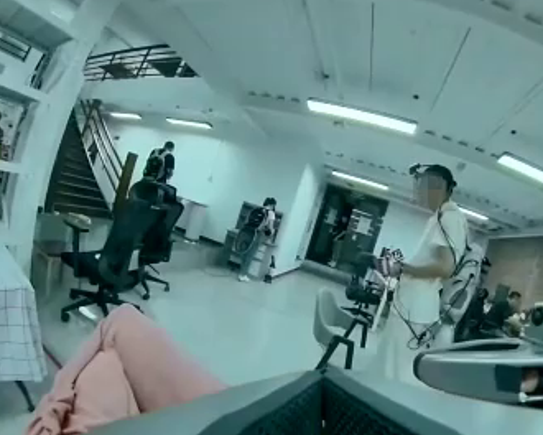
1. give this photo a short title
people in a bright open workspace
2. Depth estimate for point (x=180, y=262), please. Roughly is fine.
Roughly 3.6 m.
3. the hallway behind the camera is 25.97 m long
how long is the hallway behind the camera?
the hallway is 25.97 m long.
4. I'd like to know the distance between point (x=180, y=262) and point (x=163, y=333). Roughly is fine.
It's about 3.3 m.
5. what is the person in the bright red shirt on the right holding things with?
the shirt's white, not red; they're using their hands
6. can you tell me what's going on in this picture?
it's a tilted wide-angle view of a big white room with office chairs, stairs on the left and a few people standing around, including one on the right wearing a backpack-like rig with cables.
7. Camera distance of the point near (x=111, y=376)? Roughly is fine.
0.3 m.
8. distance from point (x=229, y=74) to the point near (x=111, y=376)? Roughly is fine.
About 3.7 m apart.
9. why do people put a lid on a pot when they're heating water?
it traps the heat so the water boils faster.
